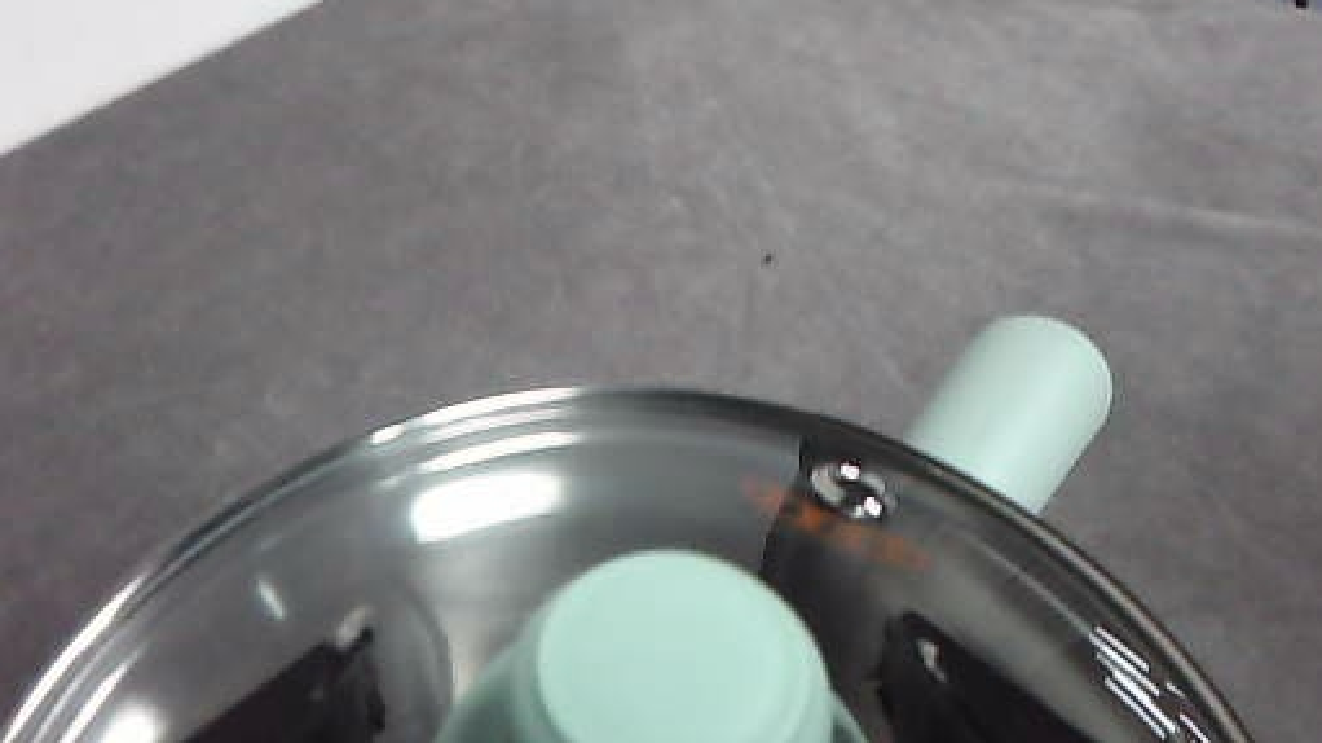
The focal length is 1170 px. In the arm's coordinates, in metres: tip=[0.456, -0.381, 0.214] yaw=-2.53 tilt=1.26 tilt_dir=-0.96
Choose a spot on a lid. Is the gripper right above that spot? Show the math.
Lid: at (433, 529)
Spot straight below the gripper: (642, 656)
Error right in the picture ≈ -0.033 m
Error up in the picture ≈ 0.051 m
Picture right, in the arm's axes = (cos(yaw), sin(yaw)) = (cos(-2.53), sin(-2.53)) = (-0.819, -0.574)
Picture up, in the arm's axes = (-sin(yaw), cos(yaw)) = (0.574, -0.819)
Move = error right * picture right + error up * picture up = -0.033 * (-0.819, -0.574) + 0.051 * (0.574, -0.819) = (0.056, -0.023) m
Goal = tip + move = (0.456, -0.381) + (0.056, -0.023) = (0.512, -0.404) m
Distance to move = sqrt(0.056^2 + (-0.023)^2) = 0.061 m
Lined up (within 0.02 m)? 0.061 >= 0.02, so no
